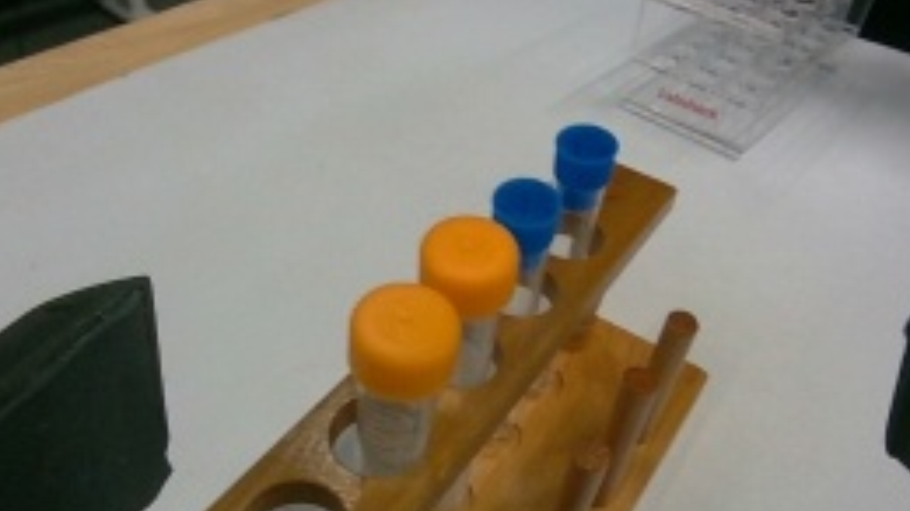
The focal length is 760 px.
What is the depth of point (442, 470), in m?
0.165
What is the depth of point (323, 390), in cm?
28.6
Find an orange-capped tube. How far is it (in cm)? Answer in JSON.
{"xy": [407, 320], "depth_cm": 14.1}
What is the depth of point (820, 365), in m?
0.312
